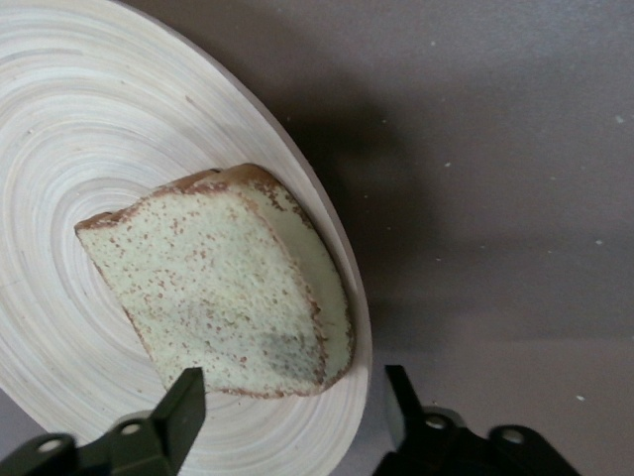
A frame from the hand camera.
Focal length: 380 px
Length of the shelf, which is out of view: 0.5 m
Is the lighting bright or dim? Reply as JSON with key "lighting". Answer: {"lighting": "dim"}
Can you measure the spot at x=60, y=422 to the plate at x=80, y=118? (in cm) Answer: 23.1 cm
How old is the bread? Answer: I can't tell the bread's age from the photo.
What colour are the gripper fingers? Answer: The gripper fingers are black.
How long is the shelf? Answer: The shelf is 0.5 m long.
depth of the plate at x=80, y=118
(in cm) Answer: 18.7 cm
